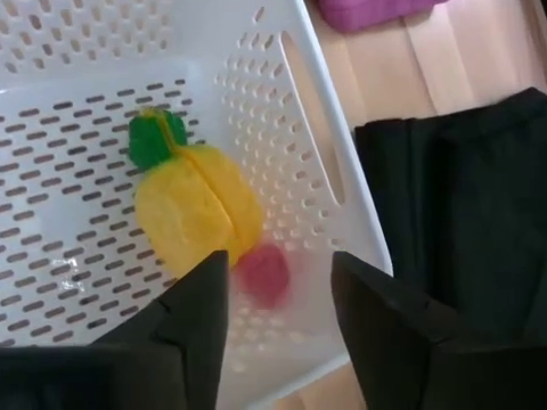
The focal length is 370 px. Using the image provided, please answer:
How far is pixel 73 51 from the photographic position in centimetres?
15.4

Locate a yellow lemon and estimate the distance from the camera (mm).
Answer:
(195, 211), 156 mm

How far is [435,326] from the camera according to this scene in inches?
2.64

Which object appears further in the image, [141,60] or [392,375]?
[141,60]

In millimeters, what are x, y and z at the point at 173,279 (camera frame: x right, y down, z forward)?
(-48, 36, 177)

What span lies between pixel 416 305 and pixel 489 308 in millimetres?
184

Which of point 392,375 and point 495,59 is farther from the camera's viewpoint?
point 495,59

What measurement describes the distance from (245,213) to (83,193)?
0.249ft

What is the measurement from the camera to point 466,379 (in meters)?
0.054

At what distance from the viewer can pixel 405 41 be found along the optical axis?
24.7cm

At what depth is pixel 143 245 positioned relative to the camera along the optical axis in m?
0.173

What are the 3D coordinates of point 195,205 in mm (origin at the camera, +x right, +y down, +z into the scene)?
(-33, 0, 156)

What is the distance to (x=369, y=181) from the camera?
0.212m

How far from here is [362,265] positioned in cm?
9.7

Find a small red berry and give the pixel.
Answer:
(264, 275)

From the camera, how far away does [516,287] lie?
0.236m

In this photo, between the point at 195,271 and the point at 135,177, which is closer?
the point at 195,271

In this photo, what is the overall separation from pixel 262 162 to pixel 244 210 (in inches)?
0.88

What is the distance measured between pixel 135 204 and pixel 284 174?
0.069m
